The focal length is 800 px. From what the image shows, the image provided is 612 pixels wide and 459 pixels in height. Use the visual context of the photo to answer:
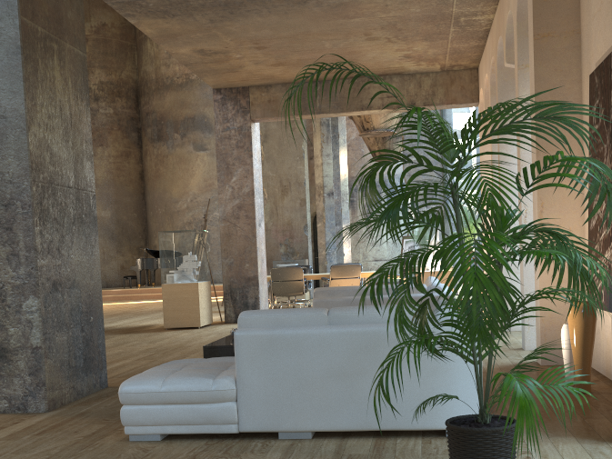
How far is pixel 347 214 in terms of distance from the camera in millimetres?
23964

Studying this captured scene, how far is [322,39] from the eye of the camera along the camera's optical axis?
35.3ft

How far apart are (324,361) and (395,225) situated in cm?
127

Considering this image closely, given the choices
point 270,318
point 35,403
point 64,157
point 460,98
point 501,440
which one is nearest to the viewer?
point 501,440

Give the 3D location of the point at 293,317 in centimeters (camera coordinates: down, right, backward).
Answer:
(50, -7, -449)

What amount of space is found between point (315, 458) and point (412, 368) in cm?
75

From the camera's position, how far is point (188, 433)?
4.44m

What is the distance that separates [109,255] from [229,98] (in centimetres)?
1611

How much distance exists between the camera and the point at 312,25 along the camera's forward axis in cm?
1012

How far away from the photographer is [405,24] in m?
10.2

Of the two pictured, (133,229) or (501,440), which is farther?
(133,229)

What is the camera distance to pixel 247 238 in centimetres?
1325

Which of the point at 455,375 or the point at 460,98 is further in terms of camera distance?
the point at 460,98

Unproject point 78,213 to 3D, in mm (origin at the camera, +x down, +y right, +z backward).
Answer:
(-124, -1794, -6360)

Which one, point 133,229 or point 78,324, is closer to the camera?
point 78,324

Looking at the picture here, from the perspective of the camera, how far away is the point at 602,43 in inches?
238

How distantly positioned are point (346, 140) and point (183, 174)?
249 inches

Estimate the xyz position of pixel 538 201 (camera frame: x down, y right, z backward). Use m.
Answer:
(-0.23, 1.97, -6.83)

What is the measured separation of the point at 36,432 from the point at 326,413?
6.21ft

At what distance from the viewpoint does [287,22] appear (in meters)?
9.93

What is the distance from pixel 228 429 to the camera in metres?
4.41

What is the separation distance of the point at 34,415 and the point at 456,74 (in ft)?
30.5

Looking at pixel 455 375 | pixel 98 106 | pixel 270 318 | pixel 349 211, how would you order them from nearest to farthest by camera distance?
pixel 455 375, pixel 270 318, pixel 349 211, pixel 98 106
